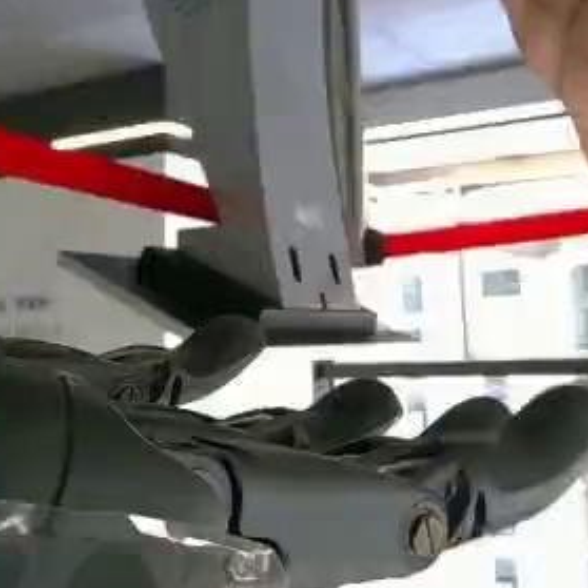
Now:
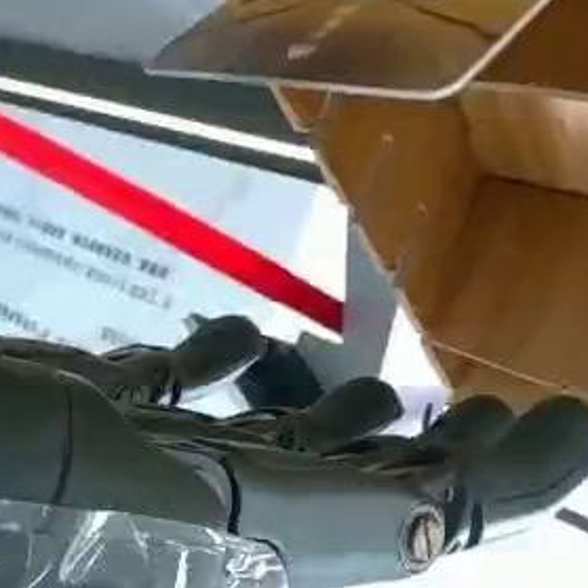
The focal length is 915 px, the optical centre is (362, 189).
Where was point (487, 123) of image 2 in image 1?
out of view
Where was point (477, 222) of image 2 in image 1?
out of view
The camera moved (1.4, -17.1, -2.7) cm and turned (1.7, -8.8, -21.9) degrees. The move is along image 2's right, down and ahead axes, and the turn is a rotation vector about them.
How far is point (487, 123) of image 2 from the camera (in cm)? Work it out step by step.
In image 1: out of view, so can't triangulate
Estimated depth ≈ 24.6 cm
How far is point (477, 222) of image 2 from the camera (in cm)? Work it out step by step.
In image 1: out of view, so can't triangulate
Estimated depth ≈ 25.7 cm
